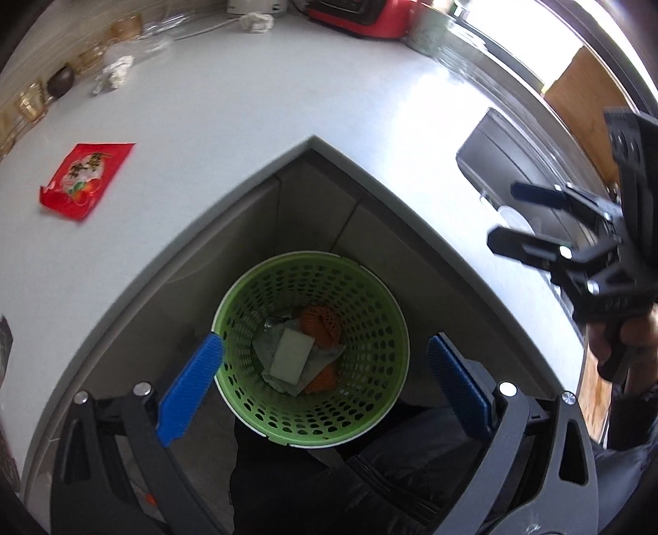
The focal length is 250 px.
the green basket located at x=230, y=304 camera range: 312 millimeters.
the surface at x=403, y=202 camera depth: 215 millimeters.
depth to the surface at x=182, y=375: 75 millimeters.
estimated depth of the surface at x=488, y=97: 417 millimeters.
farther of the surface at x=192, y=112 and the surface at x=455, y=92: The surface at x=455, y=92.
